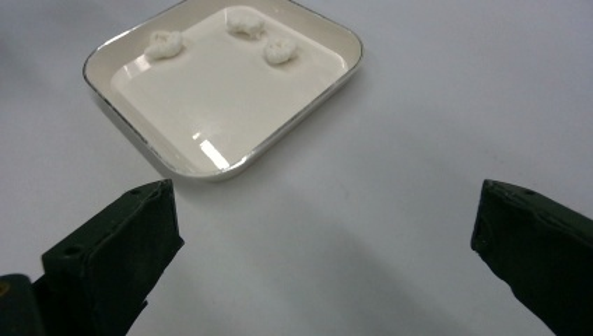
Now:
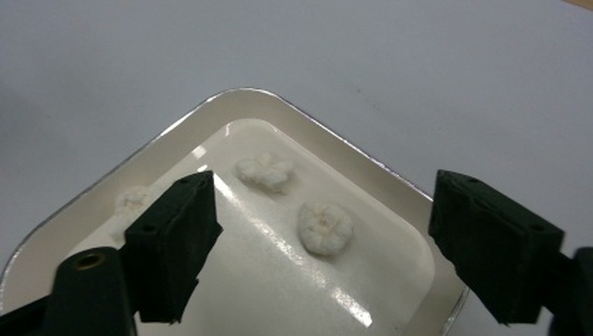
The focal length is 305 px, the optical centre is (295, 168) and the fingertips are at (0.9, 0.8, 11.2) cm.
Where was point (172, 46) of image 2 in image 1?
out of view
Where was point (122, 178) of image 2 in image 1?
[153, 25]
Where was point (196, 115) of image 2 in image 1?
out of view
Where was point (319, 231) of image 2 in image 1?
[275, 48]
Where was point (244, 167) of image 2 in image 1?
[232, 20]
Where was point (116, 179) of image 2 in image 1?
[149, 25]
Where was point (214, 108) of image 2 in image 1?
out of view
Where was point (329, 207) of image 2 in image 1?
[284, 39]
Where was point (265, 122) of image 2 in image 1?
[250, 8]
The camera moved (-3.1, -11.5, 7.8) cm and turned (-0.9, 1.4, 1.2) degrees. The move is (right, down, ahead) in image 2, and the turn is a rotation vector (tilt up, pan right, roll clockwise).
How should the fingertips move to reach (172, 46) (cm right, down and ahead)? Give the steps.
In image 1: out of view, so can't triangulate
Depth ≈ 21.6 cm
Right of the camera = (x − centre x) × depth / focal length = (172 − 295) × 21.6 / 305 = -8.7 cm
Down from the camera = (y − centre y) × depth / focal length = (46 − 168) × 21.6 / 305 = -8.6 cm
Offset = (right, down, depth) − fingertips = (-8.7, -8.6, 21.6) − (0.9, 0.8, 11.2) = (-9.6, -9.4, 10.4) cm
Between the fingers? no
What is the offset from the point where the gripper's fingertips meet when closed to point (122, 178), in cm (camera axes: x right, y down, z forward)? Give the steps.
In image 1: (153, 25)
Lens distortion: small
With the camera's turn undone = (153, 25) rotated by (0.9, -1.4, -1.2) degrees = (140, 21)
Disparity in y = 21 − 178 = -157 px
Pixels from centre = 21 − 168 = -147 px
Depth = (focal length × move down − pixels from centre × move ahead) / disparity = (305 × (-11.5) − (-147) × 7.8) / (-157) = (-3507.5 − (-1146.6)) / (-157) = -2360.9 / (-157) = 15.0 cm
Right of the camera = (x − centre x) × depth / focal length = (122 − 295) × 15.0 / 305 = -8.5 cm
Down from the camera = (y − centre y) × depth / focal length = (178 − 168) × 15.0 / 305 = 0.5 cm
Offset = (right, down, depth) − fingertips = (-8.5, 0.5, 15.0) − (0.9, 0.8, 11.2) = (-9.4, -0.3, 3.8) cm
Between the fingers? no
